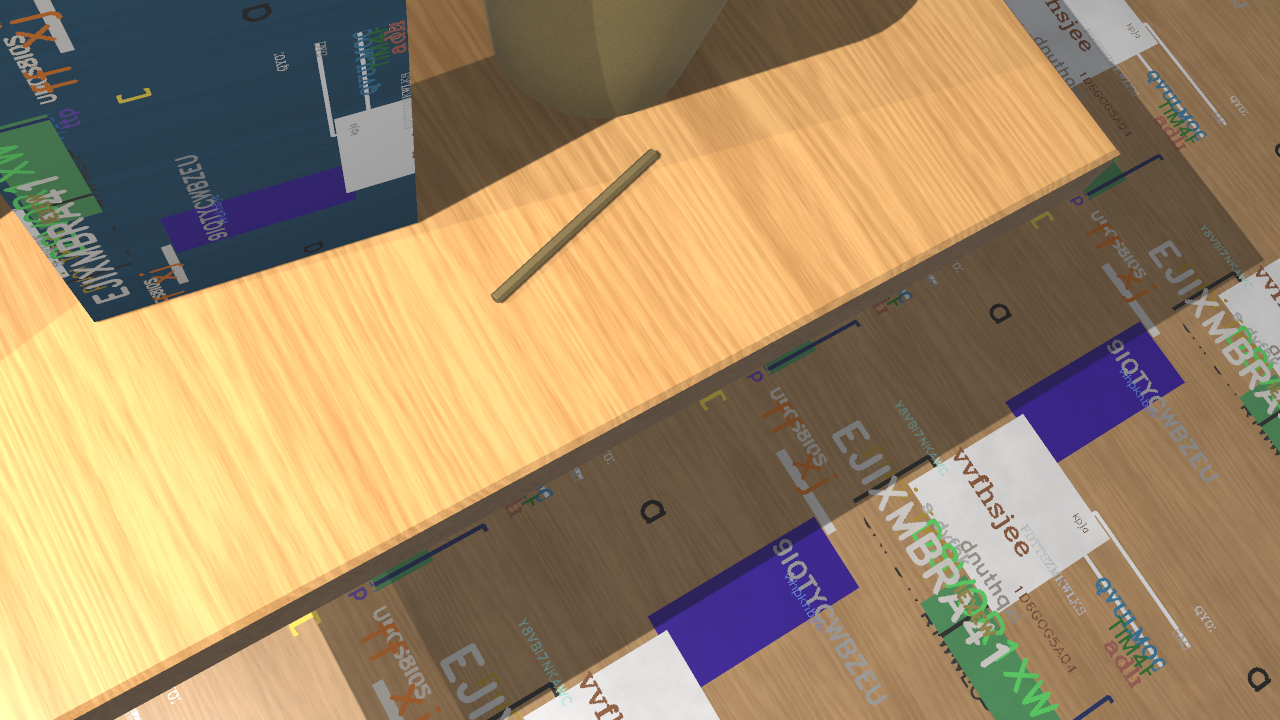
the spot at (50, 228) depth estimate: 27.8 cm.
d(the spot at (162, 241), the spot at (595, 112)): 13.2 cm.
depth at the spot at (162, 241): 30.4 cm.
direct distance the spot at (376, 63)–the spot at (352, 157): 3.8 cm.
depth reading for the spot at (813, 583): 96.6 cm.
